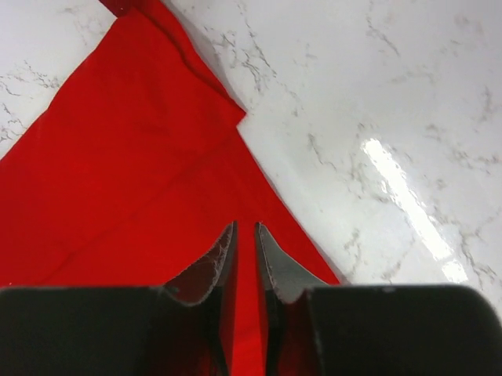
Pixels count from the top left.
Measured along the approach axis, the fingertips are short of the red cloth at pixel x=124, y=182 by 3.2 inches.
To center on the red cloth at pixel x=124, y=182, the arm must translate left.
